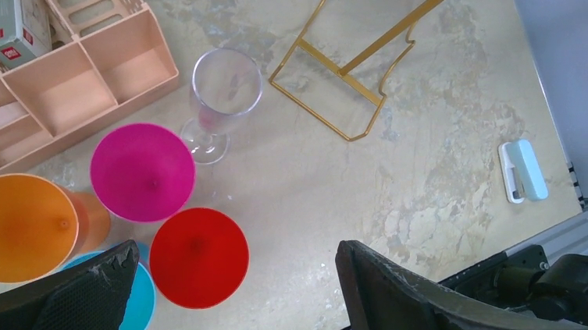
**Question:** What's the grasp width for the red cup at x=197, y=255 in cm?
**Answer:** 8.2

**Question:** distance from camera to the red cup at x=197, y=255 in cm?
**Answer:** 30.7

